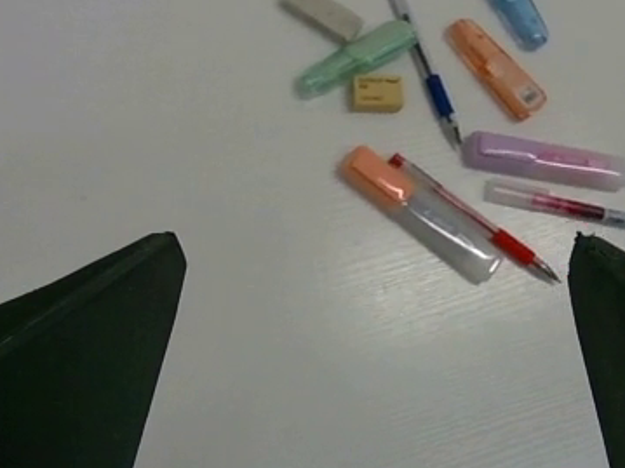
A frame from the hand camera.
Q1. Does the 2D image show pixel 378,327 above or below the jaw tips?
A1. below

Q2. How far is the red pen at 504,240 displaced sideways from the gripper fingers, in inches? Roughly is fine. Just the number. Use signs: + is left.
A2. -3

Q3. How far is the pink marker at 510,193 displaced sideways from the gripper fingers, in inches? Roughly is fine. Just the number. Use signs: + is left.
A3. -3

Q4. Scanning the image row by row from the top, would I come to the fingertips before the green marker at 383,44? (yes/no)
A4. no

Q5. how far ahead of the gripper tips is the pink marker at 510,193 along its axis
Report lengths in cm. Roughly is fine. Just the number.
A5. 20

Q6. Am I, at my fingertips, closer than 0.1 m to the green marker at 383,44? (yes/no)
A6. no

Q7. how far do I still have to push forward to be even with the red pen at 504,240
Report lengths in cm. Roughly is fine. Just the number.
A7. 17

